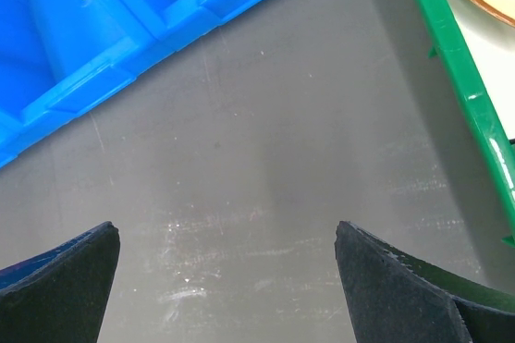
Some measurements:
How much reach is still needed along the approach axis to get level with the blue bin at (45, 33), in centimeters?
approx. 26.8 cm
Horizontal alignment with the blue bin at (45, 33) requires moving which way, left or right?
left
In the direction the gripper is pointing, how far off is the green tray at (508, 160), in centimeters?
approx. 4.0 cm
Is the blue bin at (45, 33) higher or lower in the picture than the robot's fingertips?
higher
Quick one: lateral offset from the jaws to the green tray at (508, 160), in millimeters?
right: 138 mm
